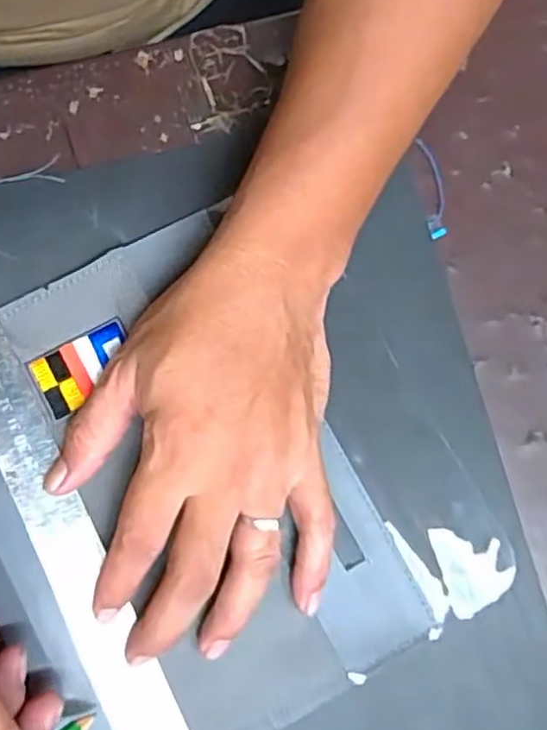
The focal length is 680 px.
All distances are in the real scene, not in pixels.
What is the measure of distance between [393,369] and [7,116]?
9.18 inches

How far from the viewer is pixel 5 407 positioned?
29.9cm

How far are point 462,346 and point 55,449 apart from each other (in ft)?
0.66

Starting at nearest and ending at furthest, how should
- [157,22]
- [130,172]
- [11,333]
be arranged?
1. [11,333]
2. [130,172]
3. [157,22]

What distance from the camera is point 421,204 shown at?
35.9 centimetres

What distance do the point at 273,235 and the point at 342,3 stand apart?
0.10 metres

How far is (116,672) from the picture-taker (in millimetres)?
298

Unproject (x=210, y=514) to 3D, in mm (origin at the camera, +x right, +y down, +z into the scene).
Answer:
(-29, 59, 277)

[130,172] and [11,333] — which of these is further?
[130,172]

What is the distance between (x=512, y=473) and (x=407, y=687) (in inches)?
4.22

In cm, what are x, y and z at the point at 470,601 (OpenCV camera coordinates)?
(8.1, 10.3, 33.5)

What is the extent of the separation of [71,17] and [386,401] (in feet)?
0.82

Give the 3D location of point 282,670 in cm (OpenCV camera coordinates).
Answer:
(-0.1, 13.2, 31.4)

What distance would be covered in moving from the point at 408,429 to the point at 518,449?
0.170 feet

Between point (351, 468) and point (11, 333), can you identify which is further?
point (351, 468)

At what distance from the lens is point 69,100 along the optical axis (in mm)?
331

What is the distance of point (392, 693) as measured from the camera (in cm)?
32.1

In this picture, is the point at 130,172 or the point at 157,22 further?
the point at 157,22

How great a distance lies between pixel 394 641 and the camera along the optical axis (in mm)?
324

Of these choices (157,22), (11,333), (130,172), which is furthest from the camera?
(157,22)

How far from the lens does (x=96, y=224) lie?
322 millimetres

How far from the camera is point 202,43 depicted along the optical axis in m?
0.35

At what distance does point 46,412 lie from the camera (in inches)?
11.91
